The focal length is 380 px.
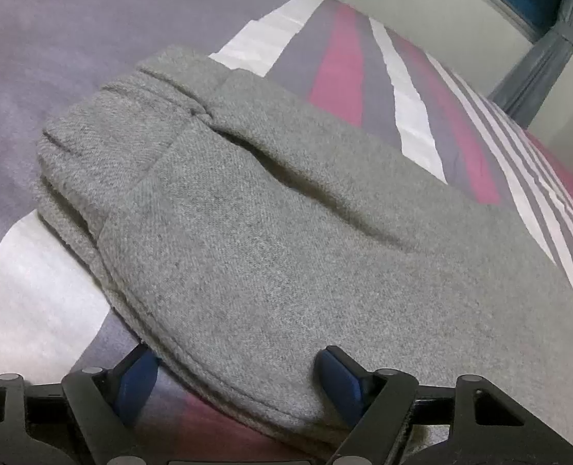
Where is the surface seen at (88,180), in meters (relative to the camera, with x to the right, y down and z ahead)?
(-0.075, -0.021, 0.133)

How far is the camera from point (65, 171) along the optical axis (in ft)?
0.428

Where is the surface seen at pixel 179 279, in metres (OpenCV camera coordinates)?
(-0.038, 0.017, 0.134)

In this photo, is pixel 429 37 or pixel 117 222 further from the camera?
pixel 429 37

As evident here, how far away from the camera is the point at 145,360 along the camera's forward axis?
116 millimetres

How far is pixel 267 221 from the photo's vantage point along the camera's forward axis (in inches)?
6.63

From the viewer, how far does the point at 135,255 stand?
0.426 feet

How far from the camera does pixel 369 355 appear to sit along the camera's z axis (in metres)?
0.149

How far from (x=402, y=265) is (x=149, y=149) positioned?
13.6cm

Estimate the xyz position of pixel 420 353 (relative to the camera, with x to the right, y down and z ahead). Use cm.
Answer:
(6.2, 5.3, 16.2)

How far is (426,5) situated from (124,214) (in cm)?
185.7

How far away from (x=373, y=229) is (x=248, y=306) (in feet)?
0.281

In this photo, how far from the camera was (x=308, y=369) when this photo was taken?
0.442ft

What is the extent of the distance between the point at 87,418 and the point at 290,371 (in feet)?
0.255

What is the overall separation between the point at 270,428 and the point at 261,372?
0.068 feet

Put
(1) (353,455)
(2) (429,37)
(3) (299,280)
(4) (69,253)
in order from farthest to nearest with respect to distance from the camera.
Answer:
(2) (429,37)
(3) (299,280)
(4) (69,253)
(1) (353,455)

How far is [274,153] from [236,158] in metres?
0.021

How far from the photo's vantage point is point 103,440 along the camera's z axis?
6.2cm

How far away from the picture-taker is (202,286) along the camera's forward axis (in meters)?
0.137

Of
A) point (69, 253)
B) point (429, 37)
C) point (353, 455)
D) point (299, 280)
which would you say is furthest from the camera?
point (429, 37)

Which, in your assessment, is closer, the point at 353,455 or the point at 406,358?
the point at 353,455

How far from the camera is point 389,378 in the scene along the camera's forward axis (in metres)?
0.102

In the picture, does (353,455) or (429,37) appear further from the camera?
(429,37)
